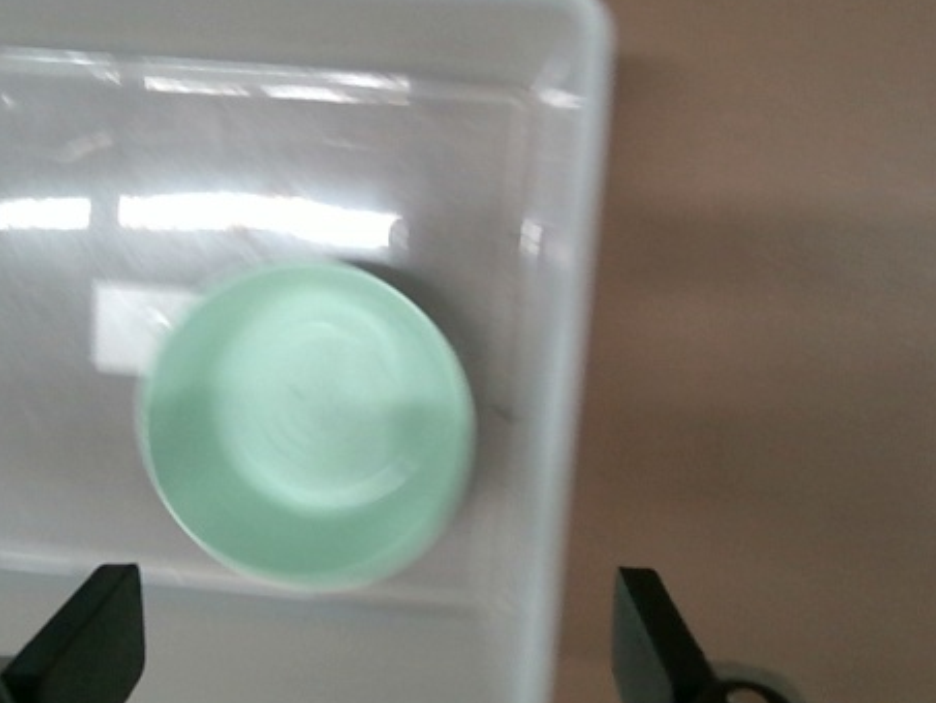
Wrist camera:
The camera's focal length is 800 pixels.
Q1. width of the bowl in inches? Format: JSON
A1. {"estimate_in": 5}

Q2. Need depth of the small white label from the camera. Answer in inches. Format: JSON
A2. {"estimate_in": 13}

Q3. Looking at this photo, what's the depth of the bowl in inches? Format: JSON
A3. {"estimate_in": 13}

